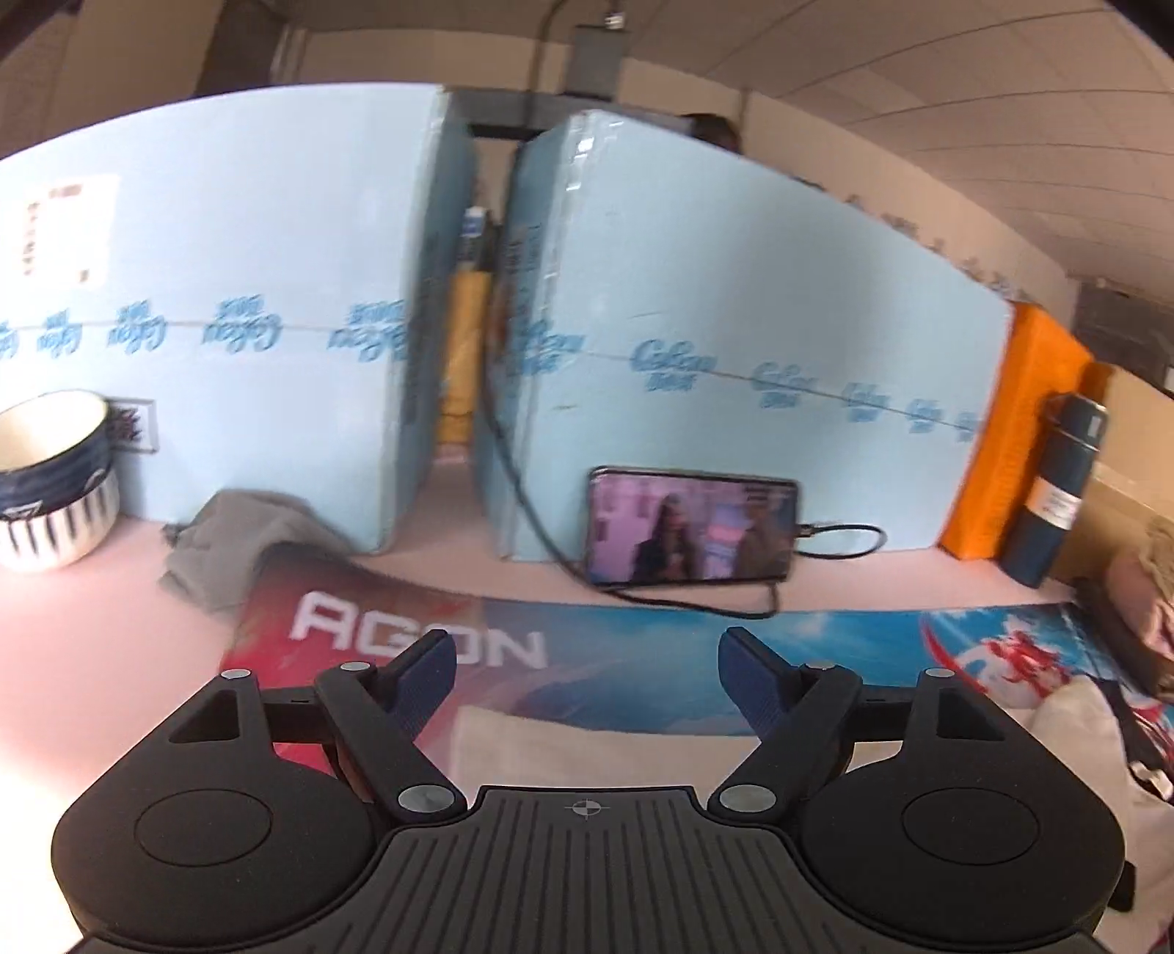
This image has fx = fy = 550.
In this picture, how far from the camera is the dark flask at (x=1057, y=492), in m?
That's 0.445 m.
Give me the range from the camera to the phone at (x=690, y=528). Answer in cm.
Its depth is about 35.9 cm.
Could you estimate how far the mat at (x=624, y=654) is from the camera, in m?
That's 0.285 m.
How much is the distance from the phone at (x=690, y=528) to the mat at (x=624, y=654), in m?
Roughly 0.108 m.
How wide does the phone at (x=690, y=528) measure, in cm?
7.5 cm, roughly.
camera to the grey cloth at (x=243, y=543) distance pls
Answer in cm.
The camera is 25.9 cm from the grey cloth at (x=243, y=543).
